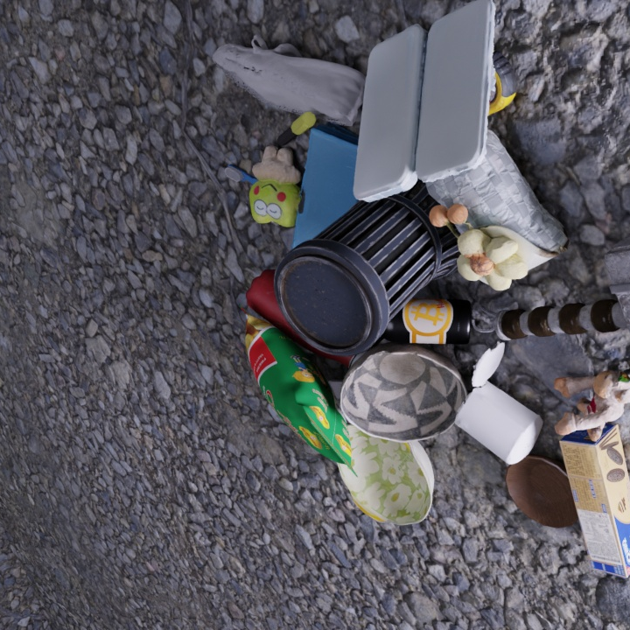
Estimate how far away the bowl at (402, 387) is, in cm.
113.8
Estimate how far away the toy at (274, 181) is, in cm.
115.6
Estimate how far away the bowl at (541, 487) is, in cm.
111.1
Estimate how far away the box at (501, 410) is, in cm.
105.8
